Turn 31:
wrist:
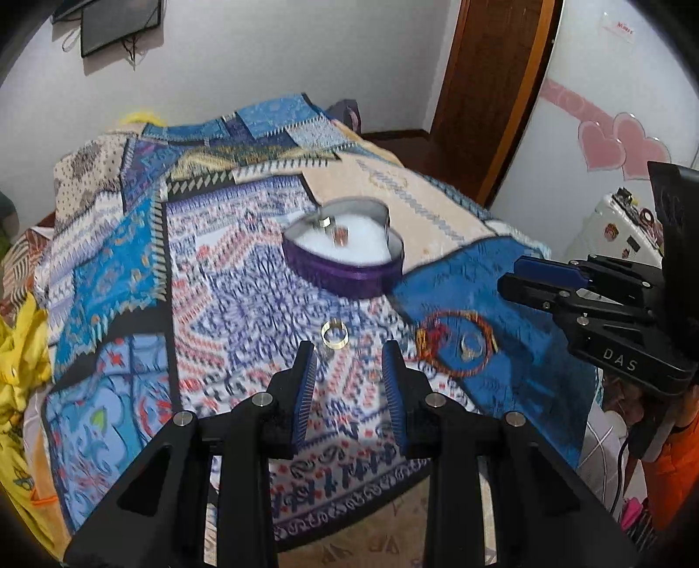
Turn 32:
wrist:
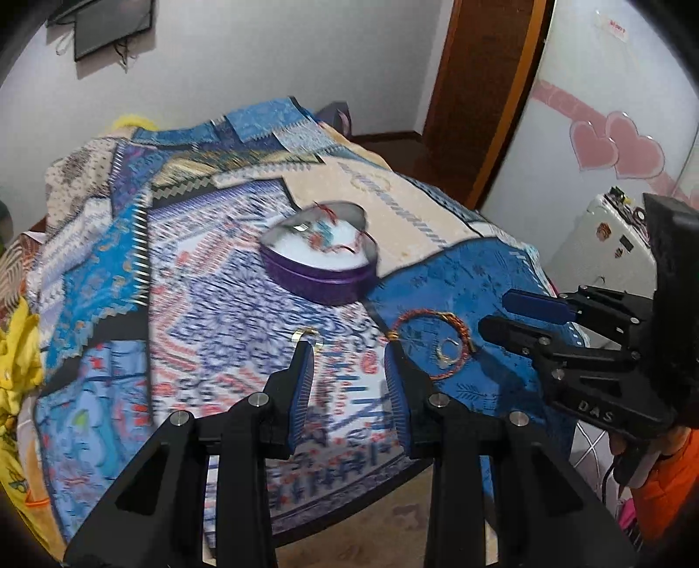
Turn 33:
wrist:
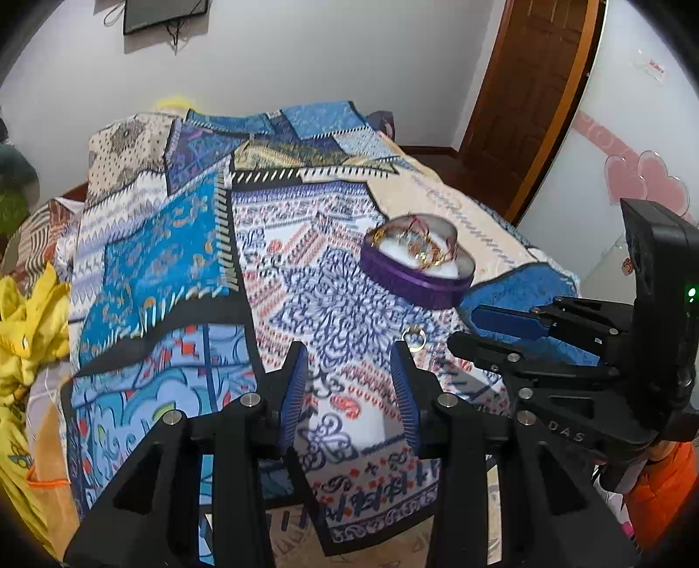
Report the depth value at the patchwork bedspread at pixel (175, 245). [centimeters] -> approx. 20.6 cm
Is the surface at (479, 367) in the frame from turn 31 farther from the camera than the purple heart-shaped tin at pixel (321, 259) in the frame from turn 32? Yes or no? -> no
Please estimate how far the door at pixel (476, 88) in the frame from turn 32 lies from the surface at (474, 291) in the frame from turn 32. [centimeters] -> approx. 190.4 cm
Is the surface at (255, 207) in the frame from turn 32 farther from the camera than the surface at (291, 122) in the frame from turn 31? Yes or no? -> no
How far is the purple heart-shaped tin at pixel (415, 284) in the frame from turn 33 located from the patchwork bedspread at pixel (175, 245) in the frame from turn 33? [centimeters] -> approx. 21.5 cm
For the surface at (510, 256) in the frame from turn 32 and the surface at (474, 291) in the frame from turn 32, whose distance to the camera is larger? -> the surface at (510, 256) in the frame from turn 32
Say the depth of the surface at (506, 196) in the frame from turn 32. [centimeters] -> approx. 105.4 cm
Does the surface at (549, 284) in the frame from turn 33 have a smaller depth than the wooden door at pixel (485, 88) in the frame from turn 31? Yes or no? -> yes
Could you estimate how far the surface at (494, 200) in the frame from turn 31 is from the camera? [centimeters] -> approx. 114.9 cm
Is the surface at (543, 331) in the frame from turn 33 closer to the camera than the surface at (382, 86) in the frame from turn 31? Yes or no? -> yes
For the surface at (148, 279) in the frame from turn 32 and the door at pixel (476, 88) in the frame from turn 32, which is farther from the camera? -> the door at pixel (476, 88) in the frame from turn 32
